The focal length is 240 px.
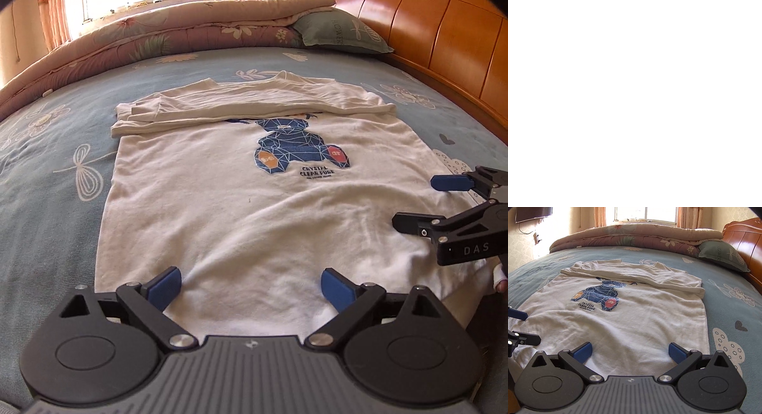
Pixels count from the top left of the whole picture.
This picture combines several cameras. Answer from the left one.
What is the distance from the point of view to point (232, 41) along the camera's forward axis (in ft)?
2.450

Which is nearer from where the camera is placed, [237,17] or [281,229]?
[281,229]

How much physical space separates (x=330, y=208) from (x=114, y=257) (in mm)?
174

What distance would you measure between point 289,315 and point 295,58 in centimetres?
72.2

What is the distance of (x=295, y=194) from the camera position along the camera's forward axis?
196 millimetres

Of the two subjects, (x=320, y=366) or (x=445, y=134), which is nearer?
(x=320, y=366)

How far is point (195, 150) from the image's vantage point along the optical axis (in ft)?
0.797

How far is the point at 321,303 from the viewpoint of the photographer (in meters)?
0.139

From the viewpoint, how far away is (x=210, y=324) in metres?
0.130

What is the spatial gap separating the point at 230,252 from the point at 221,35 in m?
0.926

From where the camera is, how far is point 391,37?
2.288ft

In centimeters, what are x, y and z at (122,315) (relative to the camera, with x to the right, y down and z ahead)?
(-5.2, 4.1, 8.0)

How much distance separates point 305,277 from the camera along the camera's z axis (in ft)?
0.496

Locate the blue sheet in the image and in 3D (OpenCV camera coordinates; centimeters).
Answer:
(48, 191), at (-24.5, -2.8, 20.6)

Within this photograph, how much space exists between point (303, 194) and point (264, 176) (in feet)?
0.128

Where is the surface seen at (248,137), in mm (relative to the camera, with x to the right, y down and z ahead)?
(-3, -88, 260)

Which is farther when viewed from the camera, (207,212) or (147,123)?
(147,123)

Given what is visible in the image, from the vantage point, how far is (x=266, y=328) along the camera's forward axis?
0.421 ft
